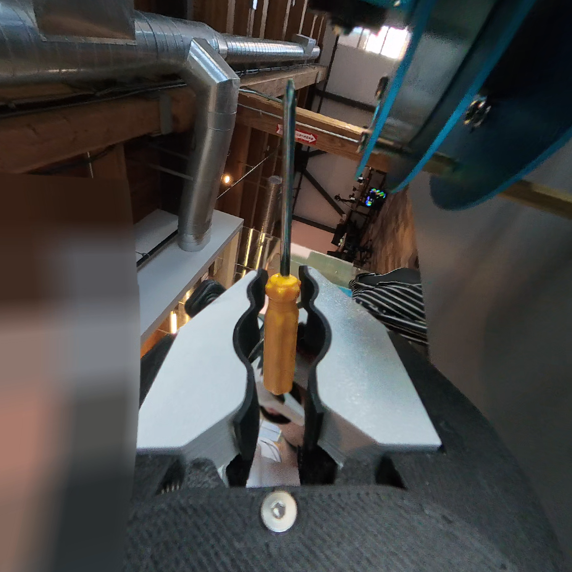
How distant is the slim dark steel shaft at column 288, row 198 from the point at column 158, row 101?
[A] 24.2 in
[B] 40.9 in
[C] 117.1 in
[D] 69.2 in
C
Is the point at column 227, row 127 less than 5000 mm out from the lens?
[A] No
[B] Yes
B
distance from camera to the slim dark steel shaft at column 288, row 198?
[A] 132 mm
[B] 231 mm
A
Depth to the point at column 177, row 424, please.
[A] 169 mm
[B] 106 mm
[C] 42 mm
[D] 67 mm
D
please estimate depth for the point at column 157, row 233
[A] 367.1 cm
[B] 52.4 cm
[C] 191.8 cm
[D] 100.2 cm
A
